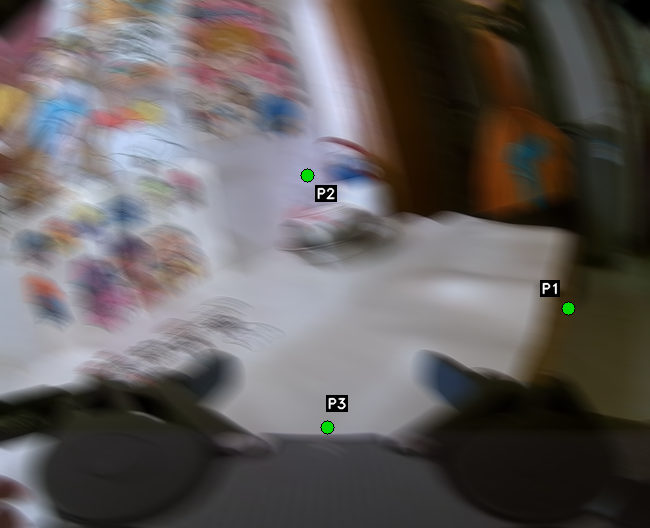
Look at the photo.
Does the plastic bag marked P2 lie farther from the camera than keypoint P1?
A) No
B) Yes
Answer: A
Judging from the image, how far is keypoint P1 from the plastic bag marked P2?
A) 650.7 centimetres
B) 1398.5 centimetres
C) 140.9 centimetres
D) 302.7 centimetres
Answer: C
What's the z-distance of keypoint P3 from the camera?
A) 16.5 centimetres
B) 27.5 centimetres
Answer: A
